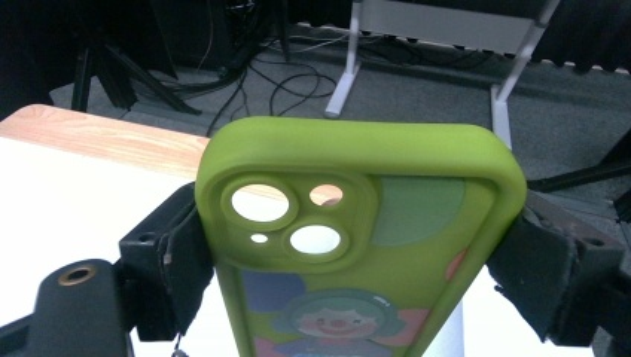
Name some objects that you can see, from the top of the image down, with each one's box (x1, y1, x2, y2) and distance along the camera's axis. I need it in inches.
white metal stand: [326, 0, 561, 147]; 56.0 in
black tripod: [64, 0, 201, 115]; 53.6 in
black cable: [360, 37, 494, 70]; 72.4 in
black cable: [249, 58, 336, 116]; 68.4 in
black cable: [167, 70, 241, 98]; 61.2 in
black tripod: [528, 129, 631, 223]; 40.2 in

